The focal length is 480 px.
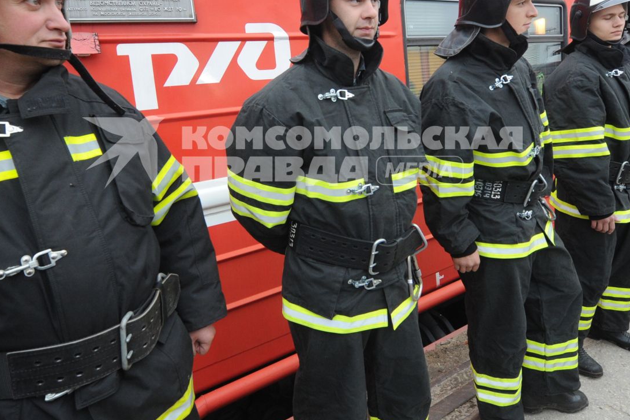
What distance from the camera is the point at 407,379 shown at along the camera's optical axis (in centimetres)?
195

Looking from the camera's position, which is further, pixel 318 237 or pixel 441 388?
pixel 441 388

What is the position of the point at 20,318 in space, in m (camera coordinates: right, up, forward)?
(-0.70, -0.25, 1.16)

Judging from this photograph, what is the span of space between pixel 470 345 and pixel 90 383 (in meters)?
1.73

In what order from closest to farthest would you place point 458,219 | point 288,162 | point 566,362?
1. point 288,162
2. point 458,219
3. point 566,362

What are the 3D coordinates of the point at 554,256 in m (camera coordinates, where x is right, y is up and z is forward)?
(1.16, -0.21, 2.41)

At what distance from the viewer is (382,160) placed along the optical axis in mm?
1769

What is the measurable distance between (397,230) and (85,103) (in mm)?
1155

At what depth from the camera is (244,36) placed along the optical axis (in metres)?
2.27

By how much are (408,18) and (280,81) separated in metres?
1.58

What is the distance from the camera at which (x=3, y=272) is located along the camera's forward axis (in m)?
1.10

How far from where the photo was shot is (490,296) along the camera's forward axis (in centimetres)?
226

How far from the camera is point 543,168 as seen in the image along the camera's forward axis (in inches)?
94.0

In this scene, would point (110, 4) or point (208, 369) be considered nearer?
point (110, 4)

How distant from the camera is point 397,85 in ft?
6.48

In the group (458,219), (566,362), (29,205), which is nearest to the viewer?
(29,205)

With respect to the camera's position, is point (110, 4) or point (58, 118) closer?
point (58, 118)

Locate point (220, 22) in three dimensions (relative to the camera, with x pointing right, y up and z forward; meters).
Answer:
(-0.45, 0.90, 2.18)

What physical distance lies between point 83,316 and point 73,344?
7 cm

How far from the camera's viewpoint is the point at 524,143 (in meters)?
2.16

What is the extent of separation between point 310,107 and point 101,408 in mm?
1104

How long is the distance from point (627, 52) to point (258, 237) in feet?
9.71

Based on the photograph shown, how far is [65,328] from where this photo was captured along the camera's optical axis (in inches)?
47.7
